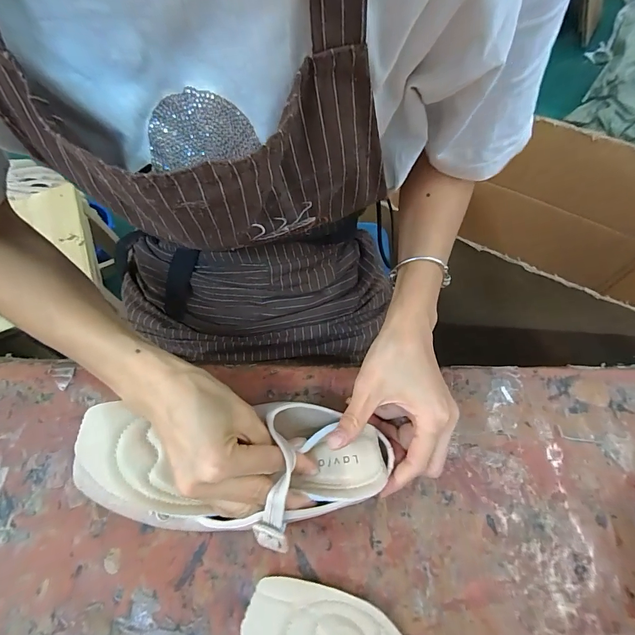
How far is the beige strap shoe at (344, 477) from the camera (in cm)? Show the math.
Edges: (72, 469), (391, 473)
Real size across the view ≈ 23.9 cm
Size in pixels = √((391 − 72)² + (473 − 469)²) = 319 px
Focal length ≈ 350 px
Distance = focal length × real size / size in pixels = 350 × 23.9 / 319 = 26.2 cm
